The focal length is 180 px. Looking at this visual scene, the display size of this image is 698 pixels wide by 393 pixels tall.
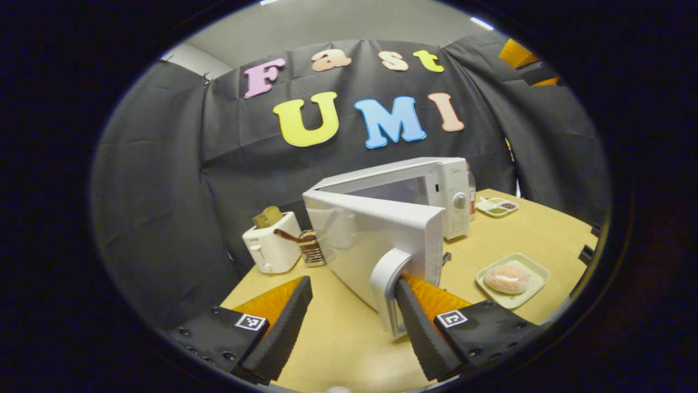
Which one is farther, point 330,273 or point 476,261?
point 330,273

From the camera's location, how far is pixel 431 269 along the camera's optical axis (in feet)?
0.42

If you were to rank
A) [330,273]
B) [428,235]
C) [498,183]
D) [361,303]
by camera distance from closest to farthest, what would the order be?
[428,235], [361,303], [330,273], [498,183]

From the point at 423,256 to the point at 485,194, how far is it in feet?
3.04

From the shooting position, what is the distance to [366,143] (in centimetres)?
84.4

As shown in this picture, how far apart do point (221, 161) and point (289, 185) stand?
1.396ft

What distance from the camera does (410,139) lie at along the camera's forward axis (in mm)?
851

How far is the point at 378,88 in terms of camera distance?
809 mm

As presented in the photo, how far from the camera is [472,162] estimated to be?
85.6 cm

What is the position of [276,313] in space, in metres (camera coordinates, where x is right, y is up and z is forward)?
(-0.044, -0.078, 0.078)

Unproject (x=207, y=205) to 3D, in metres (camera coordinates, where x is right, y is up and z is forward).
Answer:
(-0.718, -0.036, 0.676)

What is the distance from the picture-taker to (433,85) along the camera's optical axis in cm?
80.7

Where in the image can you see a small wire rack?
(311, 246)

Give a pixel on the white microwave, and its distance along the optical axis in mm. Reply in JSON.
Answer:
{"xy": [436, 185], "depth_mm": 428}

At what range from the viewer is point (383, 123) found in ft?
2.73

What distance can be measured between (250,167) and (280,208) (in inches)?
11.19

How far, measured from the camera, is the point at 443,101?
823mm

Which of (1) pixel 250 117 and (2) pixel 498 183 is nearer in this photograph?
(1) pixel 250 117

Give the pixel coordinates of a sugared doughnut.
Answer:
(507, 278)

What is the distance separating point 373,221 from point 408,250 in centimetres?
4.9

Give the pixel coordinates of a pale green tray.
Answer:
(537,270)

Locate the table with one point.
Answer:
(338, 333)

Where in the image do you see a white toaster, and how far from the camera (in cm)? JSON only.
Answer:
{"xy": [270, 248], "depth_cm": 47.0}
